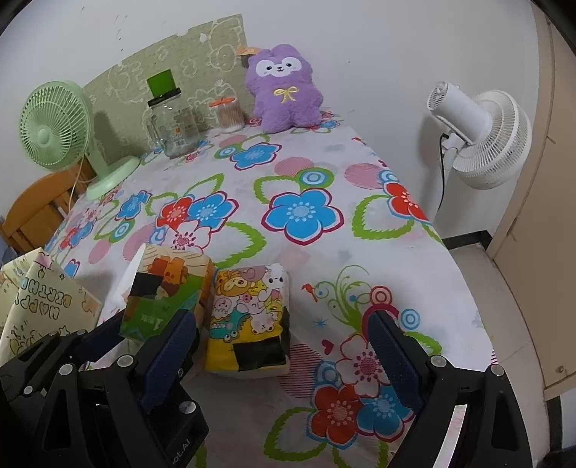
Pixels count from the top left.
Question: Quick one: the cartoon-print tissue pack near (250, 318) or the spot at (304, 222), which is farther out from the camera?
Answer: spot at (304, 222)

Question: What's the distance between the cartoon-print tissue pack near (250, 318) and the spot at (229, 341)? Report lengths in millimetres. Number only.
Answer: 19

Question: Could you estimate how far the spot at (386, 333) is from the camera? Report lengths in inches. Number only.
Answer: 3.5

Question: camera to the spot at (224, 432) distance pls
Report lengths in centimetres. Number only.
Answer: 10.3

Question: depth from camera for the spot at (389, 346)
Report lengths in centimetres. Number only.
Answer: 8.4

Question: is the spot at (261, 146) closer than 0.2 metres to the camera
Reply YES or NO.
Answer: NO.

